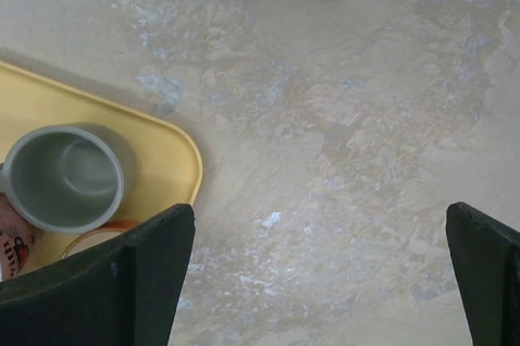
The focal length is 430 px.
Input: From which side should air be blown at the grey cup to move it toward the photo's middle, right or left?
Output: left
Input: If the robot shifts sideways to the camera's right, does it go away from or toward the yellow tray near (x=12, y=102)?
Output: away from
